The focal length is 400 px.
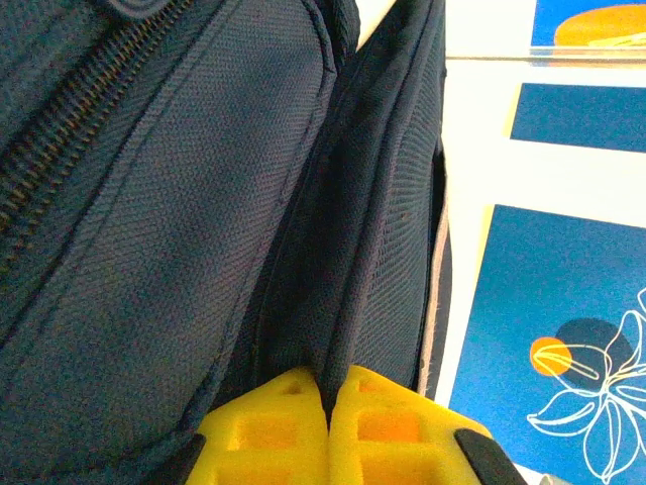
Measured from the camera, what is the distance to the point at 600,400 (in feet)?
2.010

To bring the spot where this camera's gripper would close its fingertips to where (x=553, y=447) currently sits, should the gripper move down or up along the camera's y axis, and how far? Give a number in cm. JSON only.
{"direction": "down", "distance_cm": 30.0}

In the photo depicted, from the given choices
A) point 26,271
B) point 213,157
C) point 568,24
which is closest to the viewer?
point 26,271

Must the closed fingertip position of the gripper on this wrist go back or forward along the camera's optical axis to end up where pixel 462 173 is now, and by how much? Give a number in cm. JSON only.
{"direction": "forward", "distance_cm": 61.1}

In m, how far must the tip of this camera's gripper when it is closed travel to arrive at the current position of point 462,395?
0.689

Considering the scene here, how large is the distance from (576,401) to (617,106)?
18.52 inches

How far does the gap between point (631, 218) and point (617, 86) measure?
0.210m

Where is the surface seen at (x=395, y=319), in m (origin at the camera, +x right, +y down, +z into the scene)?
(0.019, 0.021, 0.104)

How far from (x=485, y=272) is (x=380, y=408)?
670mm

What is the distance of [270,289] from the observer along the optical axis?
0.311 ft

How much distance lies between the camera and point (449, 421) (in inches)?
2.60

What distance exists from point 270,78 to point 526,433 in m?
0.753

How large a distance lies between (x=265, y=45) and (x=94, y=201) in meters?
0.050

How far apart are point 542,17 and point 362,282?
63.9 cm

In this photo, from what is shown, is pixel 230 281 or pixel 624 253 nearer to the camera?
pixel 230 281

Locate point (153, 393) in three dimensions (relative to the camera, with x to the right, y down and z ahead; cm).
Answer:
(-2.8, 2.5, 6.4)

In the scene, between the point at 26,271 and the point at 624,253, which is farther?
the point at 624,253

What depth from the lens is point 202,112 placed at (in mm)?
73

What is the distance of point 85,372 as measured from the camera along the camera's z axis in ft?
0.186

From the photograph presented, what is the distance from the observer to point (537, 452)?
2.114 feet

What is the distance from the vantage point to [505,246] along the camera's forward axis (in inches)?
26.55

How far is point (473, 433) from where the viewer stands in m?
0.062

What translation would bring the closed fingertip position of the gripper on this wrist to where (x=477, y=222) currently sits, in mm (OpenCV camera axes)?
(267, -65, 598)

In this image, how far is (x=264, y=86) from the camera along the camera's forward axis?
8.5 centimetres

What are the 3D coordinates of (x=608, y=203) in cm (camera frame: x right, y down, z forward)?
(44.8, -5.8, 61.9)

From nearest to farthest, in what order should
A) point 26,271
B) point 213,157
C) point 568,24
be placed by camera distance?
point 26,271 < point 213,157 < point 568,24
